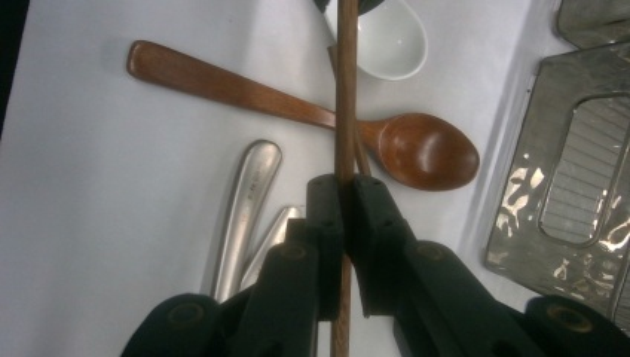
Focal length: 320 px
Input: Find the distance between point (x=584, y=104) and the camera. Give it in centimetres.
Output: roughly 18.4 cm
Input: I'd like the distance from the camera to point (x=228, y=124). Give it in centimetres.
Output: roughly 14.8 cm
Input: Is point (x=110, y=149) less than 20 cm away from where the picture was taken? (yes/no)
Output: yes
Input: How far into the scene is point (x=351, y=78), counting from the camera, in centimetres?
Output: roughly 8.1 cm
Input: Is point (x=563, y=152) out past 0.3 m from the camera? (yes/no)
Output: no
